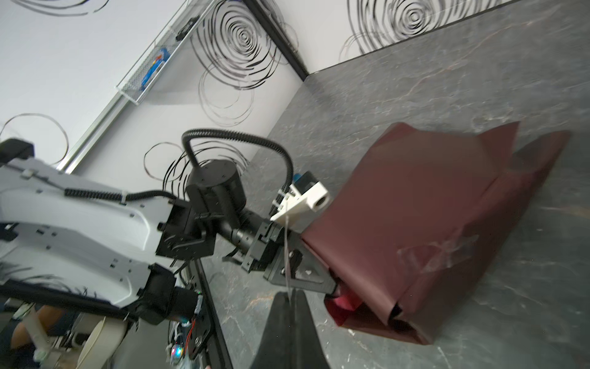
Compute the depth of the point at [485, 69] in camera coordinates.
Around 305 mm.
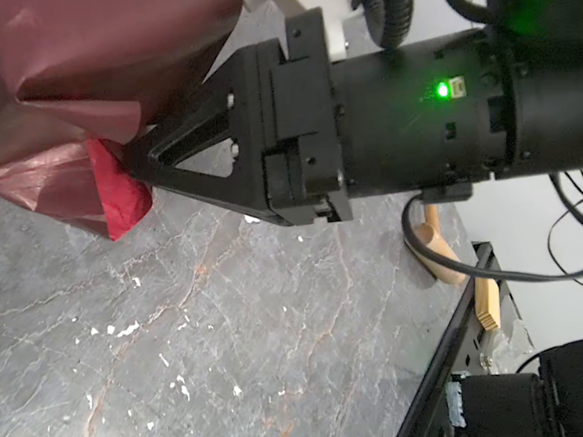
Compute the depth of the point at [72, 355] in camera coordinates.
Around 183 mm.
